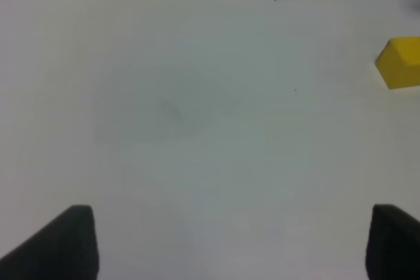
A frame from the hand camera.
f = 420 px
Q: How far sideways must you move the gripper to be aligned with the yellow cube at x=406, y=62?
A: 18.5cm right
Q: How far forward until the jaws are level with the yellow cube at x=406, y=62?
A: around 31.8cm
